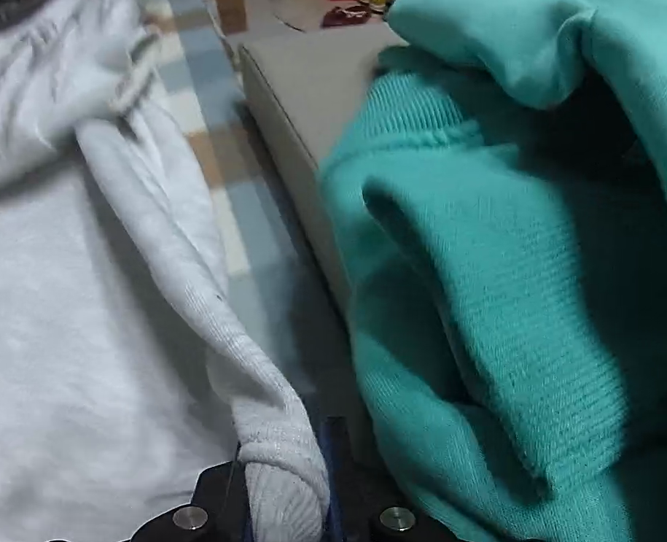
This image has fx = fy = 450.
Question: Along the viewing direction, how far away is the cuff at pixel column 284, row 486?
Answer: roughly 3.6 in

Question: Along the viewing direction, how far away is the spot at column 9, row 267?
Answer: roughly 7.8 in

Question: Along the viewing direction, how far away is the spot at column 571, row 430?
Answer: roughly 3.0 in

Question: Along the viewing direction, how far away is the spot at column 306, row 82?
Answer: roughly 8.2 in

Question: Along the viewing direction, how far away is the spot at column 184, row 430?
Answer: roughly 6.2 in

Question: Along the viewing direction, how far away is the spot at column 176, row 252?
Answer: roughly 6.0 in

